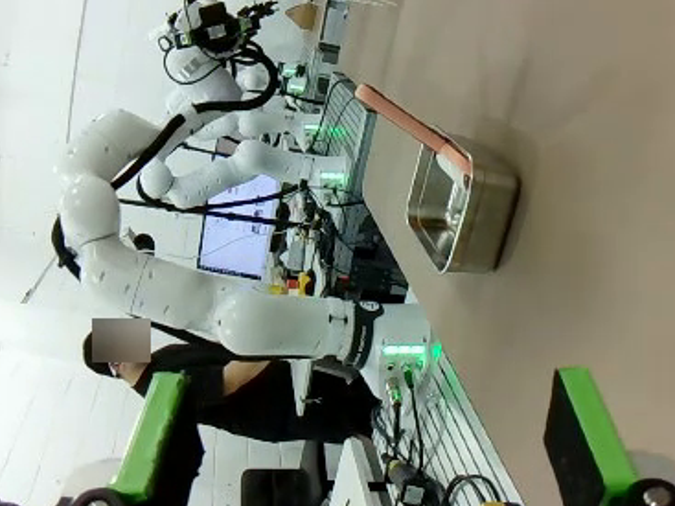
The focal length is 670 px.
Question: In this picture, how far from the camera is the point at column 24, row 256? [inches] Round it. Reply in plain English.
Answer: From the lens, the point at column 24, row 256 is about 155 inches away.

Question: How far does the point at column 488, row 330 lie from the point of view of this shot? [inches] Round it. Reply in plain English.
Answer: The point at column 488, row 330 is at a depth of 26 inches.

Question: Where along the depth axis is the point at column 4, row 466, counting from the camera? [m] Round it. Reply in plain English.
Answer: The camera is separated from the point at column 4, row 466 by 2.88 meters.

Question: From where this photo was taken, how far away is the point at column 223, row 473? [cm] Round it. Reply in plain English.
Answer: The range from the camera to the point at column 223, row 473 is 350 centimeters.

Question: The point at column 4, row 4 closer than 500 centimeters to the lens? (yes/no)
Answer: yes

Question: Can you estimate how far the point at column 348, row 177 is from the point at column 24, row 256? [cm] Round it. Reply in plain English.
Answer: The distance of the point at column 24, row 256 from the point at column 348, row 177 is about 270 centimeters.

